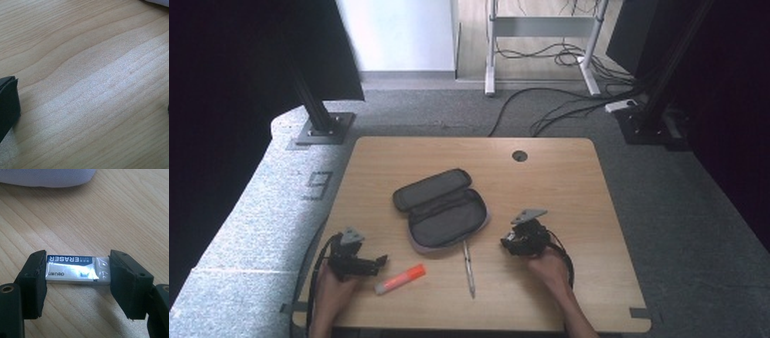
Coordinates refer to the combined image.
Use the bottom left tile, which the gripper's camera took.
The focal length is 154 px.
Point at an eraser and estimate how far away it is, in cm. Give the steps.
Pixel: (77, 270)
Edge pixels: (45, 268), (109, 271)
Span in pixels = √((109 − 45)² + (271 − 268)²) = 64 px
Real span ≈ 3.6 cm
Distance = focal length × real span ÷ span in pixels = 154 × 3.6 ÷ 64 = 8.7 cm
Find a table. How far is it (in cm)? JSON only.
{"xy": [162, 214], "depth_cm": 13.3}
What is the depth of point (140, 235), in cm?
12.5
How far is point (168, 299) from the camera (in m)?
0.06
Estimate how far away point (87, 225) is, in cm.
12.8
